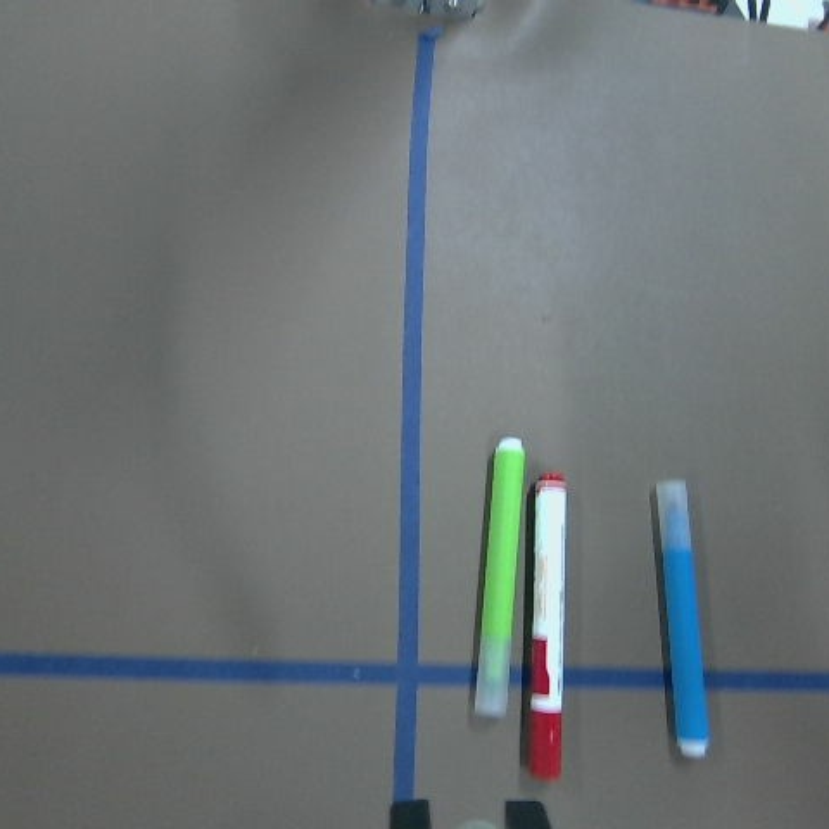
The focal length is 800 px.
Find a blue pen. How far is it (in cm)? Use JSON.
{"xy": [679, 582], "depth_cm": 41.6}
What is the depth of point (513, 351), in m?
0.443
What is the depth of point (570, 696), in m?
0.407
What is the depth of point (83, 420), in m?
0.402
